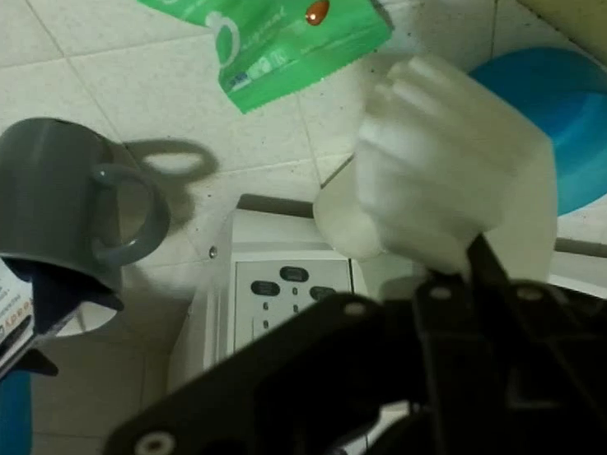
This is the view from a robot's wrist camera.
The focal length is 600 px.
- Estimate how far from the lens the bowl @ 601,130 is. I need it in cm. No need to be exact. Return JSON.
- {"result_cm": 31}
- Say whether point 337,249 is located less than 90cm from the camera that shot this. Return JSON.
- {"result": true}
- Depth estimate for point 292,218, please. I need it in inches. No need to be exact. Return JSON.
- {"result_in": 16}
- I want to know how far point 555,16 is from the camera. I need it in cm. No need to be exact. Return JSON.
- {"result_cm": 29}
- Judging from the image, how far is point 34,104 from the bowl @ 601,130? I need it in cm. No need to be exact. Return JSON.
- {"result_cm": 30}
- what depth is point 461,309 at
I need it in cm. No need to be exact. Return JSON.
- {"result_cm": 12}
